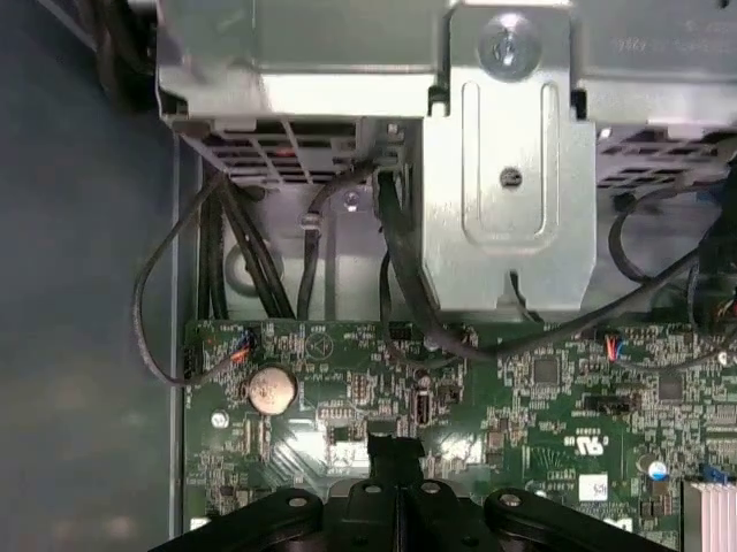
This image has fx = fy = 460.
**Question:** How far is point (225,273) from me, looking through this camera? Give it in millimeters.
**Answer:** 221 millimeters.

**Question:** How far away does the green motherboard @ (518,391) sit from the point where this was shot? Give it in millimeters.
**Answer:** 207 millimeters.

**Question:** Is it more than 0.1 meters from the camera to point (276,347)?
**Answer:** Yes.

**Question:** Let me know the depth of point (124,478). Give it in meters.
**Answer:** 0.157 meters.

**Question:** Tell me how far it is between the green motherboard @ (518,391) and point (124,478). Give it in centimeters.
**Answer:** 16.3 centimeters.

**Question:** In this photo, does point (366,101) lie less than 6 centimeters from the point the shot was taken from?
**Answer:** No.

